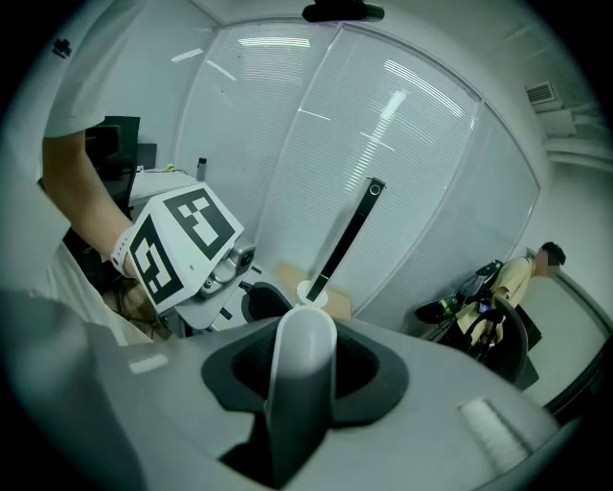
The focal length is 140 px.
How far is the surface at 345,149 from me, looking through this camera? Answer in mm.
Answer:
797
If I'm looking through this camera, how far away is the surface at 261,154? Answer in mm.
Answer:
877
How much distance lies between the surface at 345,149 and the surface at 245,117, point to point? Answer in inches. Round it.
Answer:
29
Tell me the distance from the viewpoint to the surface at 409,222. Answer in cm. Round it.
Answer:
90
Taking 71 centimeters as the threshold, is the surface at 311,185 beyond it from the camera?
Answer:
yes
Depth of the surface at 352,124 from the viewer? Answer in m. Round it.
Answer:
0.72
